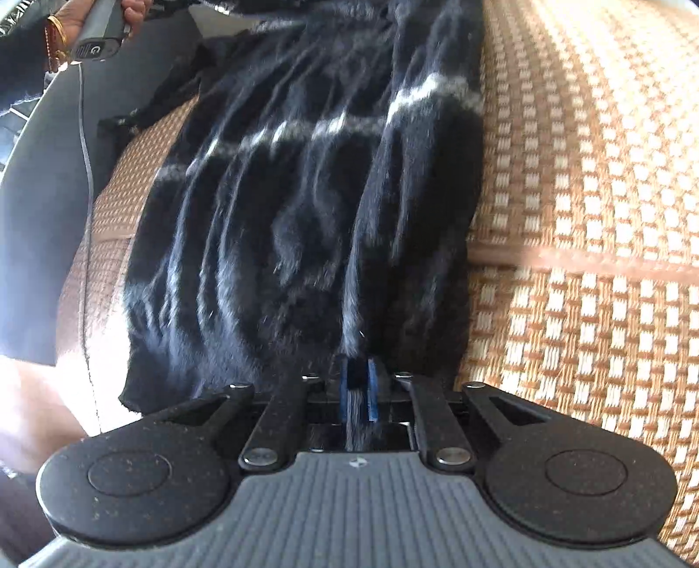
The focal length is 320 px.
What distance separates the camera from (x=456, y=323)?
6.26 inches

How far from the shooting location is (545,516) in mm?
36

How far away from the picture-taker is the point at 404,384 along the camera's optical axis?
95 mm

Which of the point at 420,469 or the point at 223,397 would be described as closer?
the point at 420,469

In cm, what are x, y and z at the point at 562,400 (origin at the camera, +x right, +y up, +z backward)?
(10.8, -5.6, -13.1)

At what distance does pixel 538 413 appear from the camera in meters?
0.067

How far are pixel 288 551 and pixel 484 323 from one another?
15.1cm

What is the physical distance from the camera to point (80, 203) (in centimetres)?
40.9

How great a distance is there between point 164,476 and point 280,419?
0.102 ft

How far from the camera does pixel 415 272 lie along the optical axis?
0.510 feet

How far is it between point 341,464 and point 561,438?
0.048 m

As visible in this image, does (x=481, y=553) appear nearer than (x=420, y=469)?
Yes

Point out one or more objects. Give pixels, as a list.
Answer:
- black garment (297,209)
- woven seat mat (589,218)

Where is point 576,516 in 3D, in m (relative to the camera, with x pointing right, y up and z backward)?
(0.037, -0.037, -0.033)

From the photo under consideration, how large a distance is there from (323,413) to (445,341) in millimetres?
89

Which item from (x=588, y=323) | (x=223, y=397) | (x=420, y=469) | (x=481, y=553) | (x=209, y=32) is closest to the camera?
(x=481, y=553)

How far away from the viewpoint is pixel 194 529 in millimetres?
35

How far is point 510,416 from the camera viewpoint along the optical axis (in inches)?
2.91
